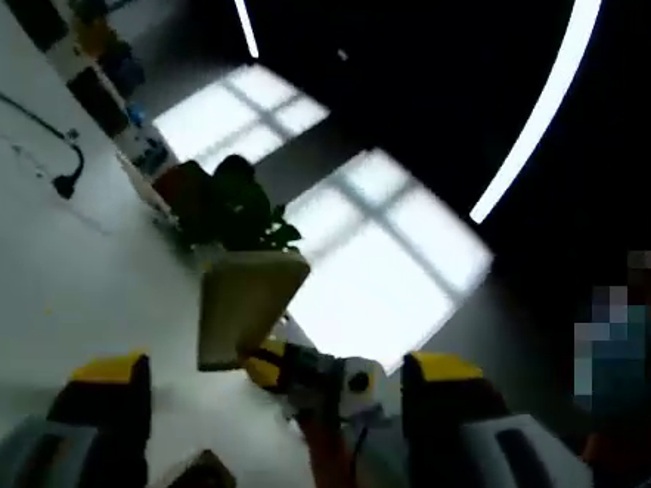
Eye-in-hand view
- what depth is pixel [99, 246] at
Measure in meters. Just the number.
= 0.34
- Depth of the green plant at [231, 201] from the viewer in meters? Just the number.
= 0.99
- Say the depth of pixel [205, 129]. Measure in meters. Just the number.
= 3.61
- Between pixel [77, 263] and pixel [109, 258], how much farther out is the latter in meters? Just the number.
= 0.10
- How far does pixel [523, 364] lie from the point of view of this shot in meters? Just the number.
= 2.60
